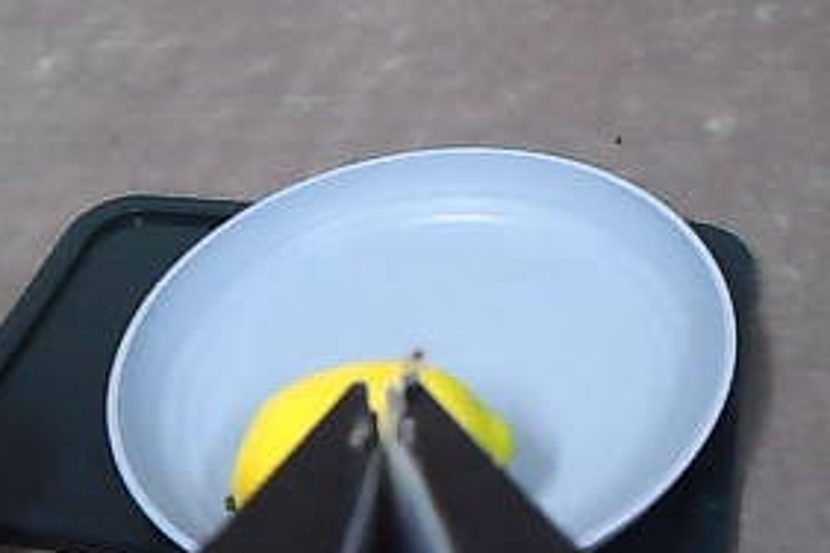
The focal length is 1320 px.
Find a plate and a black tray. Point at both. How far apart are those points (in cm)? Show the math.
Plate: at (543, 280), depth ≈ 46.5 cm
Black tray: at (19, 472), depth ≈ 44.9 cm
Gap across the image ≈ 19.0 cm
Depth gap = 46.5 - 44.9 = 1.6 cm
Total distance = √(gap across the image² + depth gap²) = √(19.0² + 1.6²) = 19.1 cm
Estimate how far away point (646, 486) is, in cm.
37.0
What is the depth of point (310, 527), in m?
0.097
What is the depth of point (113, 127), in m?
0.620
